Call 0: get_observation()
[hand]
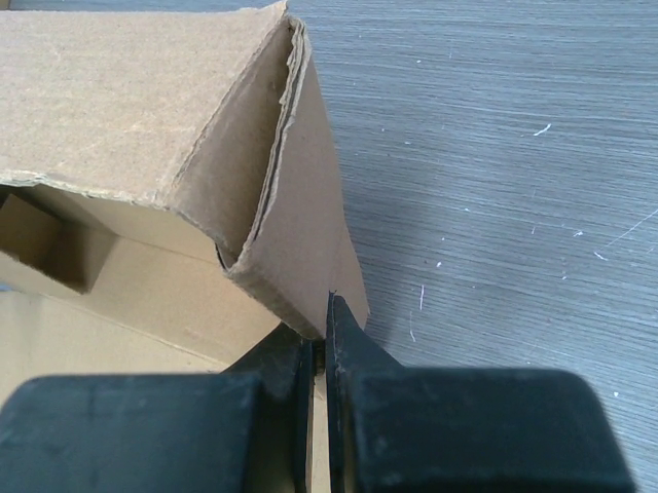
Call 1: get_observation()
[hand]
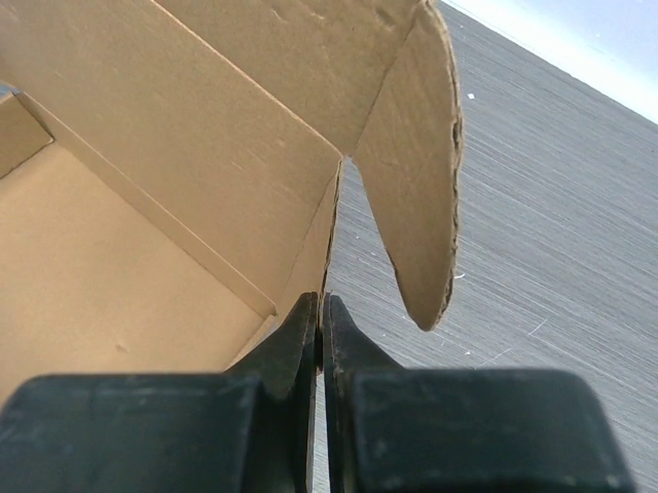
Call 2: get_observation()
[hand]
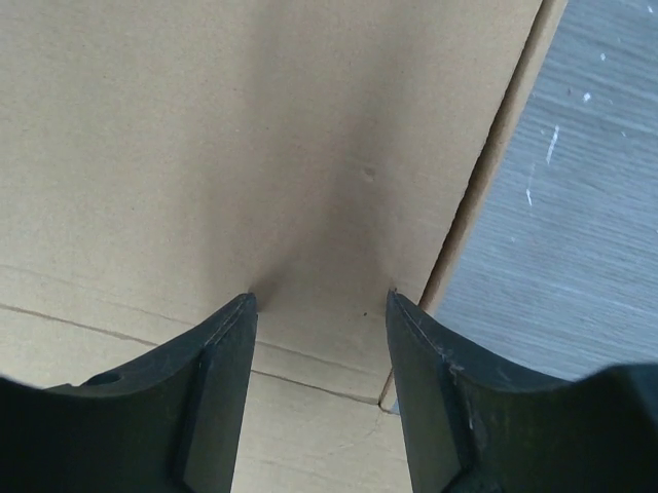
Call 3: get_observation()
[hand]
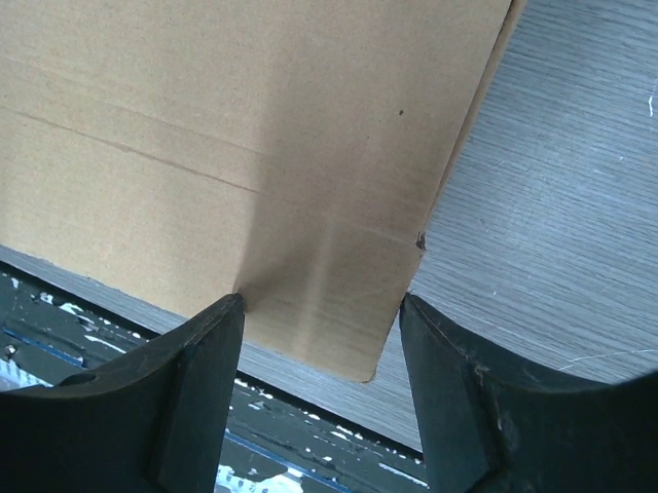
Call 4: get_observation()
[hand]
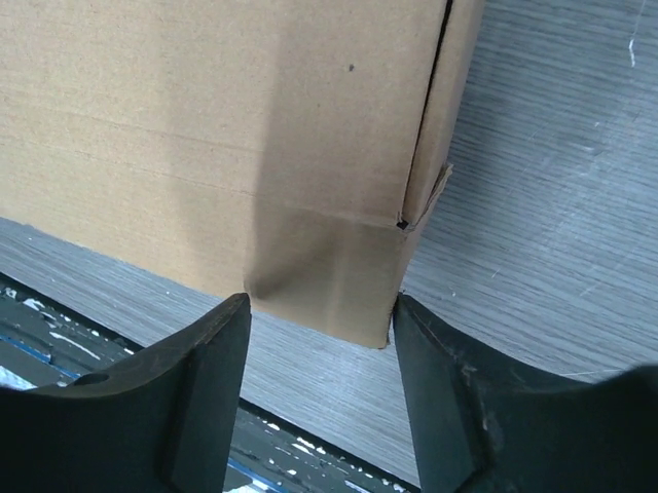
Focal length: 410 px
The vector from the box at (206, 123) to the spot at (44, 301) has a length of 10.4 inches.
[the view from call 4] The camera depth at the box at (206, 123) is 4.9 inches.
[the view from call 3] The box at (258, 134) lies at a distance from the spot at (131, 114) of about 1.8 inches.
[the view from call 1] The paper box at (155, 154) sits 9.1 inches from the camera.
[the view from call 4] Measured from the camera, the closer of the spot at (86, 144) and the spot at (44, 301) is the spot at (86, 144).
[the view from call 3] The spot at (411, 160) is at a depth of 4.7 inches.
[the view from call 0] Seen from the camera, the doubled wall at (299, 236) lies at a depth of 3.7 inches.
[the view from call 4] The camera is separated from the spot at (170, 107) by 5.0 inches.
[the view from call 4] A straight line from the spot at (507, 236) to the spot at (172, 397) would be 5.5 inches long.
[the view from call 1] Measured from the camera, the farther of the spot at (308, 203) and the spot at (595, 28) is the spot at (595, 28).
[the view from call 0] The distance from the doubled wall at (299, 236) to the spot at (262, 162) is 0.8 inches.
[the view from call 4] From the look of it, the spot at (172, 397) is 2.9 inches from the camera.
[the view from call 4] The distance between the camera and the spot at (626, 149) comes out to 5.4 inches.
